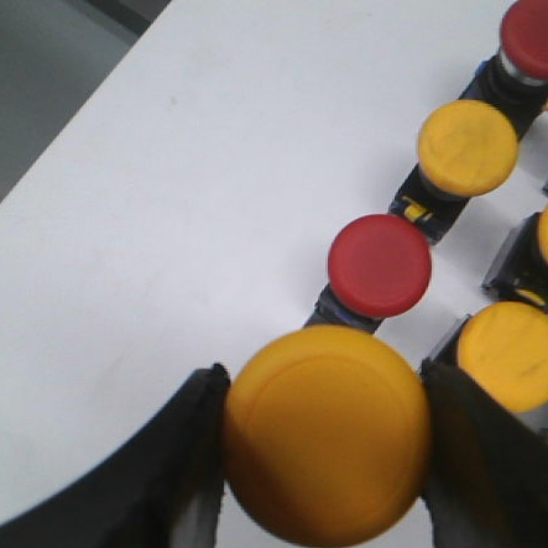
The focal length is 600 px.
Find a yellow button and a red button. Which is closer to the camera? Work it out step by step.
Yellow button: pixel (328, 433), depth ≈ 10.9 cm
Red button: pixel (380, 259), depth ≈ 21.9 cm
Comparison: 10.9 < 21.9
Closer: yellow button
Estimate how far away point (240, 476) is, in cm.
11.0
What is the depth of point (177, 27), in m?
0.32
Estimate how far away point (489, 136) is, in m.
0.23
